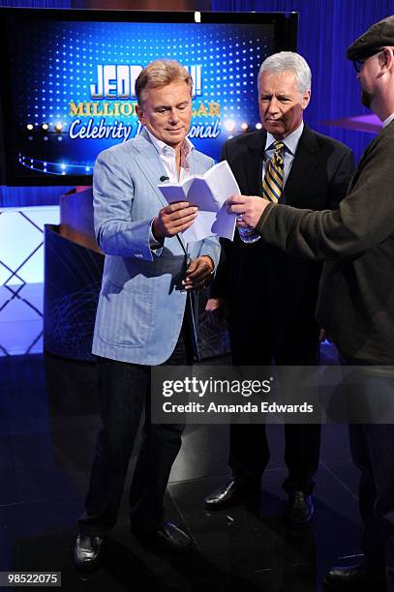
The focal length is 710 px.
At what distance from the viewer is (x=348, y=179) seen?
2348 millimetres

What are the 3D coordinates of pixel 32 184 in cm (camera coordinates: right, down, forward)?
(-97, -66, 419)

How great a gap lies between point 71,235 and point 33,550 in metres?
2.34

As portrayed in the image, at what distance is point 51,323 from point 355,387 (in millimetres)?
2682

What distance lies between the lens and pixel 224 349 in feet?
13.9

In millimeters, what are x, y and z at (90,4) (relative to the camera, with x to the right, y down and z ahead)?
(-639, -1751, 4266)

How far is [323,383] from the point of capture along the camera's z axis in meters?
3.65

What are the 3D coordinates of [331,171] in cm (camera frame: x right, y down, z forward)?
(44, -41, 235)

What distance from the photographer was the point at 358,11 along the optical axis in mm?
5461

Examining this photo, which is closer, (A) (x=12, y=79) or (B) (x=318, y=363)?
(B) (x=318, y=363)

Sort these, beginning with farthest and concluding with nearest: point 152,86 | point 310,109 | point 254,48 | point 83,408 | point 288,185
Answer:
point 310,109 → point 254,48 → point 83,408 → point 288,185 → point 152,86

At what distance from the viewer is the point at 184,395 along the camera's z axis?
7.55 ft

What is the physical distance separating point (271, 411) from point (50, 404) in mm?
1111

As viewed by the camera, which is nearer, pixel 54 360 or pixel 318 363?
pixel 318 363

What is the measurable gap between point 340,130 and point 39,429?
364 cm

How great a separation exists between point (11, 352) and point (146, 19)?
6.99 ft

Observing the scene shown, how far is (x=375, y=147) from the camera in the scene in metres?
1.65

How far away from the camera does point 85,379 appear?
392cm

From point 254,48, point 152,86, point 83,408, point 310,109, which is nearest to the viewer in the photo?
point 152,86

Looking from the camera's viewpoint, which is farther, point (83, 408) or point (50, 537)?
point (83, 408)

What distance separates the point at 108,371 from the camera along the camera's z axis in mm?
2104

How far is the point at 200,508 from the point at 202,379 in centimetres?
139

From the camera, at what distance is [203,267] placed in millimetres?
2074
